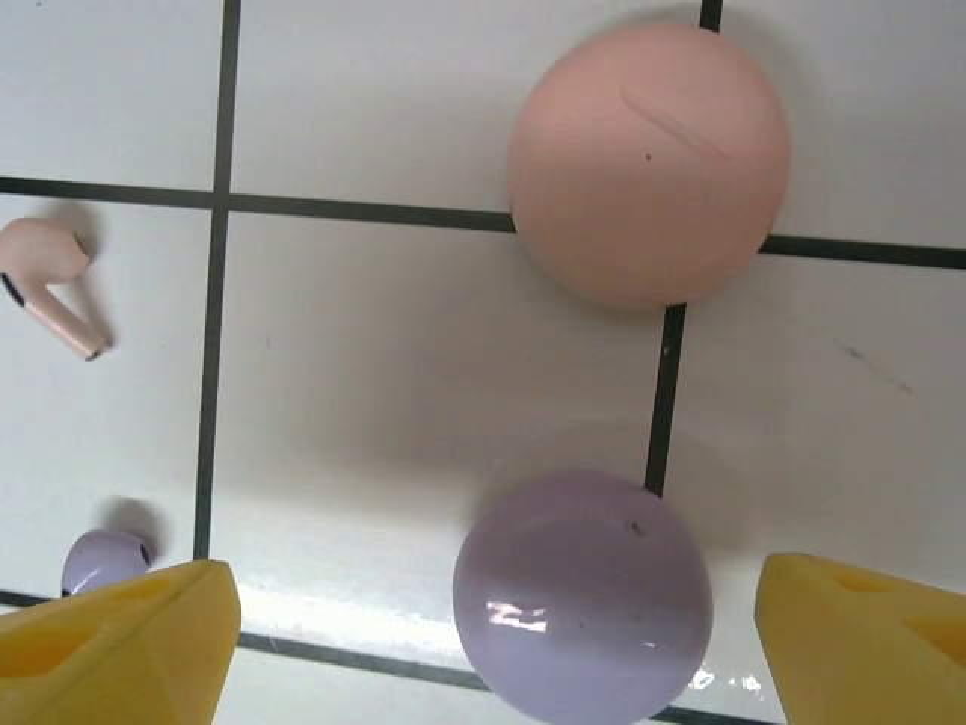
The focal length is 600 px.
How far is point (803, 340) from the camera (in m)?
0.117
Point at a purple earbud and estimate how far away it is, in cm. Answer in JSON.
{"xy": [101, 561], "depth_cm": 13.1}
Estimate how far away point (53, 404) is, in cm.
14.0
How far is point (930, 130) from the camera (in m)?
0.111
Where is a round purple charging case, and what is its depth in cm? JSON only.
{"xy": [583, 597], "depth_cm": 11.0}
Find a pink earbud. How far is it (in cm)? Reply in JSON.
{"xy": [47, 278], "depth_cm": 13.1}
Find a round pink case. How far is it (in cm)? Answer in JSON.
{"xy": [649, 159], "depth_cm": 10.0}
